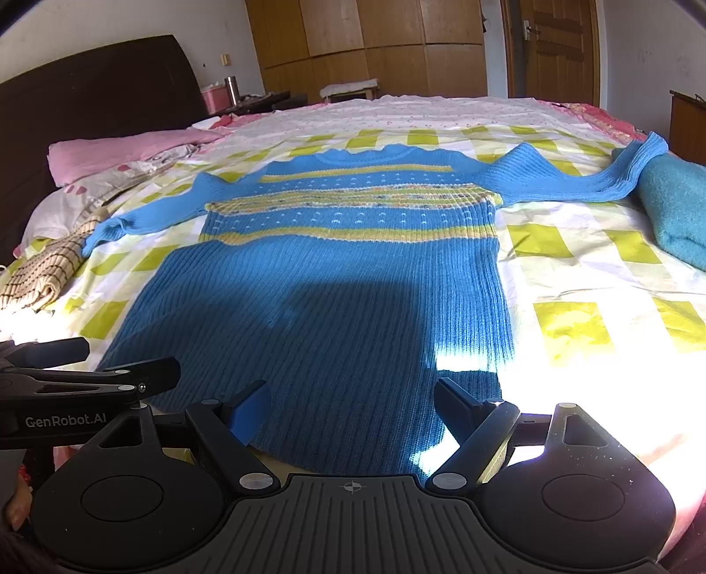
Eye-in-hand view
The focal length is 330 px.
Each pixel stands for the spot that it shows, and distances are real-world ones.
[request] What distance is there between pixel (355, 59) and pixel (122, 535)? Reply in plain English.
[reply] About 2536 millimeters apart.
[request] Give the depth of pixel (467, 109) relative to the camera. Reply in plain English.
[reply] Looks like 802 millimeters.
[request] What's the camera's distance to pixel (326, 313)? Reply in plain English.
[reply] That's 229 millimeters.
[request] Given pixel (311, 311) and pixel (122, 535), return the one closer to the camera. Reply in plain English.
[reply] Pixel (122, 535) sits closer.
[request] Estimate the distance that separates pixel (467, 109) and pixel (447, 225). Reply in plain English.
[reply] Close to 753 millimeters.
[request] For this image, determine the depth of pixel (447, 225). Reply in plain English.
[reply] I'd say 296 millimeters.
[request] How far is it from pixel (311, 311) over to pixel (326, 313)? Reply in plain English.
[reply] Close to 12 millimeters.
